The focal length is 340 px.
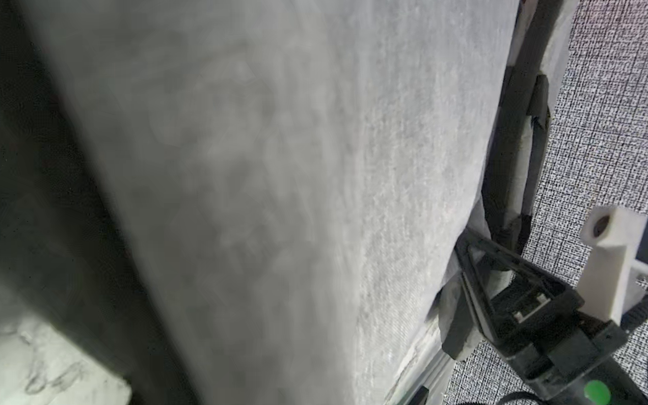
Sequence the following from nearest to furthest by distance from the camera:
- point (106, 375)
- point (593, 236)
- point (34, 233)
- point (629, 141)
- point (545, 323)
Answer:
1. point (34, 233)
2. point (106, 375)
3. point (545, 323)
4. point (593, 236)
5. point (629, 141)

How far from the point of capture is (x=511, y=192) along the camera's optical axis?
34.1 cm

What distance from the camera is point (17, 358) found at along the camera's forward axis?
0.263ft

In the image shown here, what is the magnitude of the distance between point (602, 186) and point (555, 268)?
0.136 m

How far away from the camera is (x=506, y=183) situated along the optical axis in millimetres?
340

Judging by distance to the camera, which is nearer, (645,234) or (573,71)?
(645,234)

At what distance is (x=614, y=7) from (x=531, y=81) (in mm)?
350

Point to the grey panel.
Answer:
[266,131]

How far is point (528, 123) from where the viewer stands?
33.0 centimetres

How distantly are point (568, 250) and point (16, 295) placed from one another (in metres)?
0.685

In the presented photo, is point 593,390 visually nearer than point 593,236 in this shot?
Yes

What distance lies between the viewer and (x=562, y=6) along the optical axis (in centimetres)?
31.1

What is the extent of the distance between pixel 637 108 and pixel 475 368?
467mm

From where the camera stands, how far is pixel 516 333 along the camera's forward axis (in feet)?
0.815

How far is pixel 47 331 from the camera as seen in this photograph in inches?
3.31

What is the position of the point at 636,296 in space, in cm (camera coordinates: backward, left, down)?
(-24.8, -19.8, 5.5)

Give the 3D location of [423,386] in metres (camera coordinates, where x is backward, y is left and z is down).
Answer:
(-0.525, -0.137, 0.243)

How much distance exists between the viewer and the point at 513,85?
0.329 meters
